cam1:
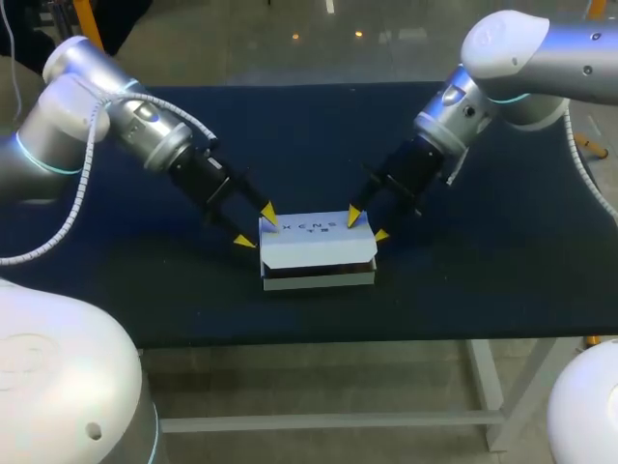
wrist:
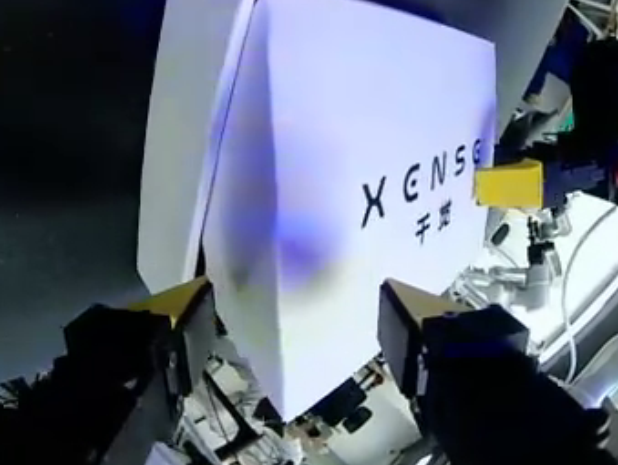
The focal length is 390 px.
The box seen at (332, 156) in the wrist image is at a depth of 4 inches.
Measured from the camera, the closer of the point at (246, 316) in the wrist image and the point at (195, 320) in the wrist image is the point at (195, 320) in the wrist image.
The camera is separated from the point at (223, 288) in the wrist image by 5 inches.
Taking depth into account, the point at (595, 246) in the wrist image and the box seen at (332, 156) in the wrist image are 200 inches apart.
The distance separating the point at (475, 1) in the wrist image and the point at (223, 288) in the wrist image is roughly 10 inches.
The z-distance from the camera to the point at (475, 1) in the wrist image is 9 inches.
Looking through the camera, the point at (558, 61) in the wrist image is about 126 inches away.
